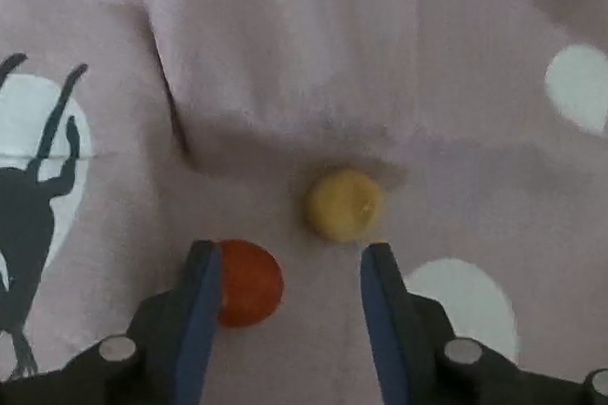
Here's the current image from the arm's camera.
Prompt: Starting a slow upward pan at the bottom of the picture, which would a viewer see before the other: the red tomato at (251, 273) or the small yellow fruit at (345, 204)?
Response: The red tomato

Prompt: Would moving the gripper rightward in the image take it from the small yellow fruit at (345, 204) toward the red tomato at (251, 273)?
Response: No

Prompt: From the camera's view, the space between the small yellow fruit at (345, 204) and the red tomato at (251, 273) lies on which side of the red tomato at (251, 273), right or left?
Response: Right

